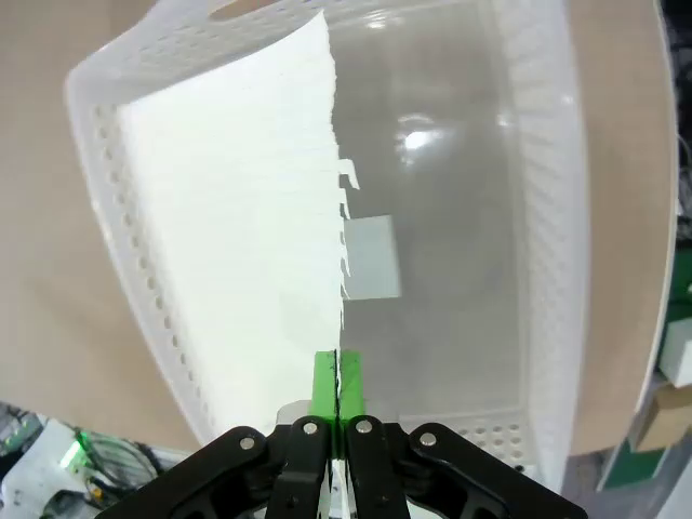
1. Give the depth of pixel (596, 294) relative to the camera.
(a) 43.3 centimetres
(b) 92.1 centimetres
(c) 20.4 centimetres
c
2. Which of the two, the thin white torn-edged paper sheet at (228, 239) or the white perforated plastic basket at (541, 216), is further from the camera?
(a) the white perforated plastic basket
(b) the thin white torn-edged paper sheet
b
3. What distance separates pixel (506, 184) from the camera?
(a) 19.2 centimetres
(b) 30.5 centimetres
a
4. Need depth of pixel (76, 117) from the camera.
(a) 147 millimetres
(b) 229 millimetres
a
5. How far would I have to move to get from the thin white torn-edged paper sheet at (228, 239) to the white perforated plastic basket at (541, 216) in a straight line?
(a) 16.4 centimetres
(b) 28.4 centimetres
a
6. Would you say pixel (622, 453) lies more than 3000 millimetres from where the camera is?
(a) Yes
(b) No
b
